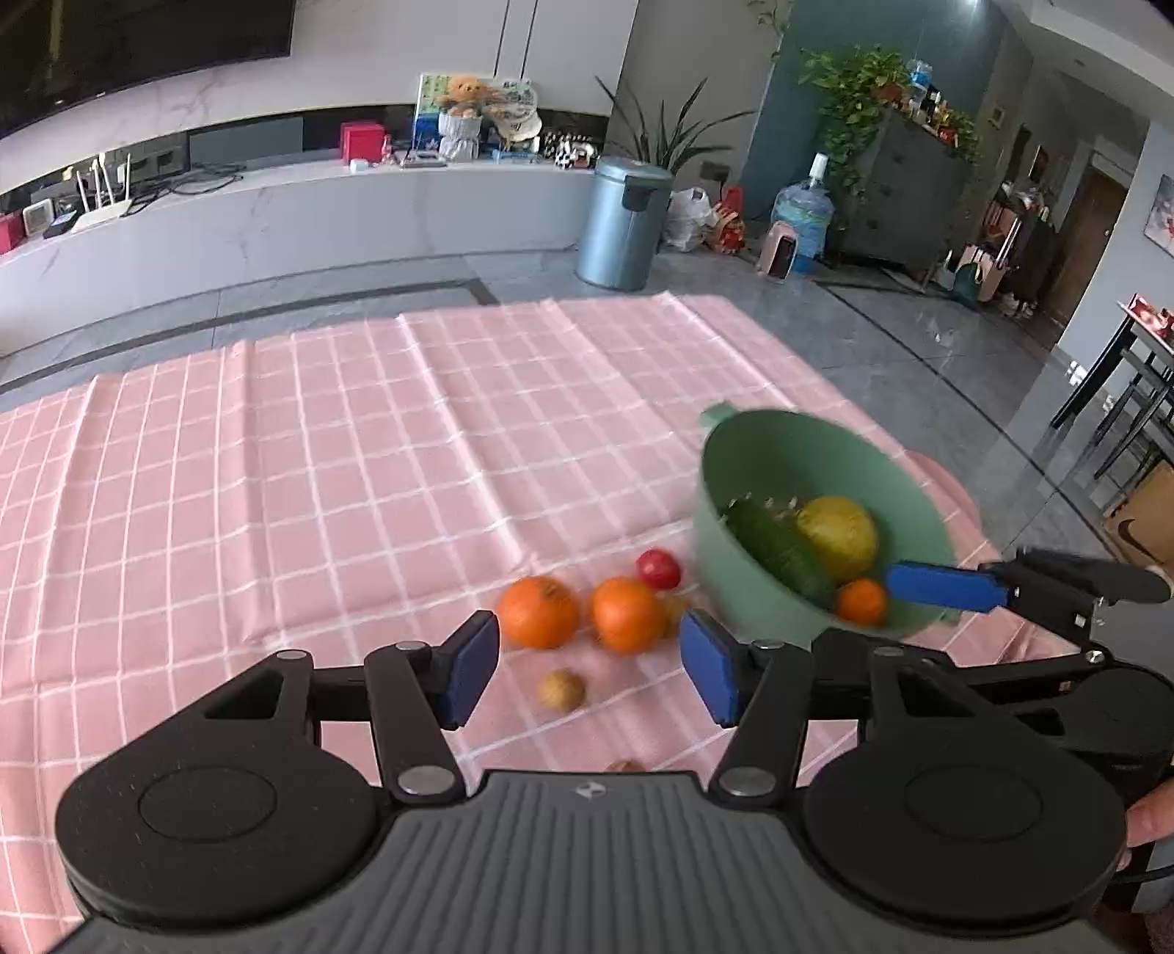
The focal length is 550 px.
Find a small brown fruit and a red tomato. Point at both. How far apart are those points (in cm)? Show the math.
Small brown fruit: at (562, 690), depth ≈ 26.7 cm
Red tomato: at (659, 569), depth ≈ 33.9 cm
Offset in the image plane ≈ 7.8 cm
Depth offset = 33.9 − 26.7 = 7.2 cm
Distance = √(offset in the image plane² + depth offset²) = √(7.8² + 7.2²) = 10.6 cm
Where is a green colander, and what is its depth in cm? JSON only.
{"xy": [734, 470], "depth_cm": 39.1}
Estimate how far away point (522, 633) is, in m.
0.29
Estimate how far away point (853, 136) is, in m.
2.01
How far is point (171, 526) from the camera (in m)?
0.30
